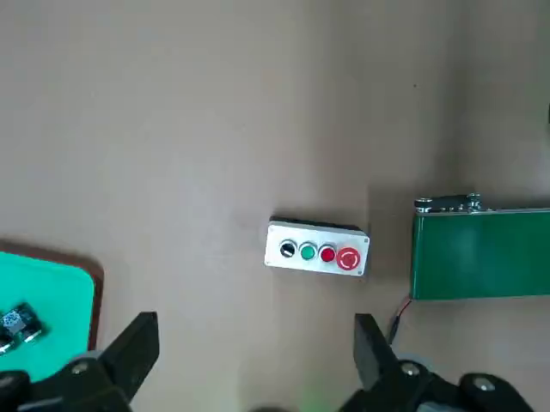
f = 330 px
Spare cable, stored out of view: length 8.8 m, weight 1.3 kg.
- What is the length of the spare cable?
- The spare cable is 8.8 m long.
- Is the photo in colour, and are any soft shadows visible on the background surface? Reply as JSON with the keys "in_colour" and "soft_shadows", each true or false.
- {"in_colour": true, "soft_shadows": true}
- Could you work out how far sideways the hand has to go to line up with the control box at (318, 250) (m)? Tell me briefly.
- Estimate: 0.071 m right.
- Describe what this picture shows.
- Two black gripper fingers reach in from the bottom over a plain greyish-beige surface with a small silver button panel in the middle, a dark green rectangular object on the right and a bright green surface with a brown edge on the left.
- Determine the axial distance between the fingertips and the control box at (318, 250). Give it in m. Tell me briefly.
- The control box at (318, 250): 0.394 m.
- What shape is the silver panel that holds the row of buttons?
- The silver panel is a rectangle.
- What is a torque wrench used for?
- A torque wrench is used to tighten bolts or nuts to a set torque.
